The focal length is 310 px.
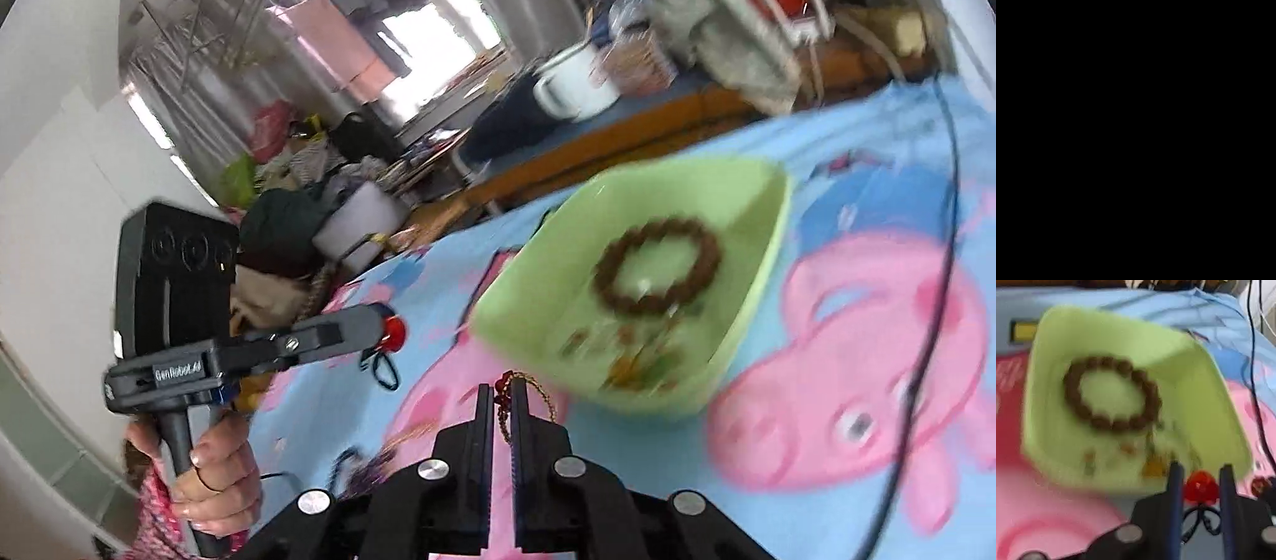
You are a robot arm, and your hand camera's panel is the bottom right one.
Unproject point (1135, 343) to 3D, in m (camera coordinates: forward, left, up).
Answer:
(0.302, 0.001, 0.075)

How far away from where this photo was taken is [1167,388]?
319 millimetres

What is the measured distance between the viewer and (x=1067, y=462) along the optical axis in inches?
8.93

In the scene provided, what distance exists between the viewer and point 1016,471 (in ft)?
0.69

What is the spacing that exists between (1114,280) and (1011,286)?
0.15 meters

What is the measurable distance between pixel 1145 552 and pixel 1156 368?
0.26 meters

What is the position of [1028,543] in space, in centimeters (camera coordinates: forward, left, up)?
(18.5, 7.3, -7.9)

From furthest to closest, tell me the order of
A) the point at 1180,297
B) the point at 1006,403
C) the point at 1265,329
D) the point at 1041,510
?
1. the point at 1265,329
2. the point at 1180,297
3. the point at 1006,403
4. the point at 1041,510

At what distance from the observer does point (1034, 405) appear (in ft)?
0.66

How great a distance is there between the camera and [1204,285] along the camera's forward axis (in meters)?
0.52

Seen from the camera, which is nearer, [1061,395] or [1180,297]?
[1061,395]

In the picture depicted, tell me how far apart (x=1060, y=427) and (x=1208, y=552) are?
151mm

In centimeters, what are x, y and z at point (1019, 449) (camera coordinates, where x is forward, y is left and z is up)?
(22.3, 8.7, -2.2)

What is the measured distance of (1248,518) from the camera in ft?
0.28

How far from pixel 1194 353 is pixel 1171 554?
0.861 ft

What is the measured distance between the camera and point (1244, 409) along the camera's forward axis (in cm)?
35.8

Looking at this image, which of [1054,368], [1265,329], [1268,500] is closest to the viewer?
[1268,500]

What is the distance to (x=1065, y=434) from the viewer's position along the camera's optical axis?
24.2cm

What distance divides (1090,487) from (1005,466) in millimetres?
76

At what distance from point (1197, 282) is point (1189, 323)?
13.0 centimetres

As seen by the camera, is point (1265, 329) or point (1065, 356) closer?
point (1065, 356)

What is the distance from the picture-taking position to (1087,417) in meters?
0.25
